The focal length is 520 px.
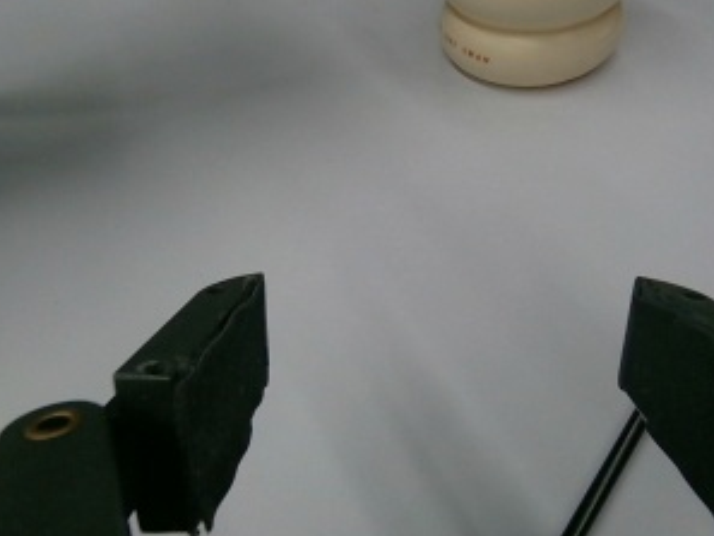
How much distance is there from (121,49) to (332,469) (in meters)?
0.35

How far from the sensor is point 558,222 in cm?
22.3

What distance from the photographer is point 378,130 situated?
28.3cm

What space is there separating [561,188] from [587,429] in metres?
0.11

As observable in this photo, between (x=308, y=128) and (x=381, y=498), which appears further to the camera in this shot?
(x=308, y=128)

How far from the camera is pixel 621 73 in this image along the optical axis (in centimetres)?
27.9

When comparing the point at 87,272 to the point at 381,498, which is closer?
the point at 381,498

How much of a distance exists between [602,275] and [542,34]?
5.14 inches

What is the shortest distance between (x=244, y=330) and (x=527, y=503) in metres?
0.12

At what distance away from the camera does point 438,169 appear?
257mm

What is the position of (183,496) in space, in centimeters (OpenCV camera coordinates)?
(-2.3, 3.0, 7.1)

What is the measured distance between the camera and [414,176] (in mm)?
257

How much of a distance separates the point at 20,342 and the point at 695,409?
25.5cm

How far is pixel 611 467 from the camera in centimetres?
15.9

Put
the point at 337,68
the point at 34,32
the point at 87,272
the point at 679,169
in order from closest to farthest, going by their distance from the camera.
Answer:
the point at 679,169, the point at 87,272, the point at 337,68, the point at 34,32

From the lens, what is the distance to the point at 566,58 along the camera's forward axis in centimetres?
26.1

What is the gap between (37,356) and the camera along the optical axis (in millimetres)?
230

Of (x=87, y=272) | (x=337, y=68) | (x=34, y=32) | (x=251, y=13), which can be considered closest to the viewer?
(x=87, y=272)

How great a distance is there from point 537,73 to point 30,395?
0.908 ft

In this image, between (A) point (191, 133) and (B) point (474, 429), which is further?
(A) point (191, 133)

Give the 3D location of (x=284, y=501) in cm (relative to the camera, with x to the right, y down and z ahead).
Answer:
(-2.3, 7.7, 17.4)

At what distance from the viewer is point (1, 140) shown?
0.34 metres

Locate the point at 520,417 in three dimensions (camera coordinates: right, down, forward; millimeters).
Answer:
(56, 51, 175)
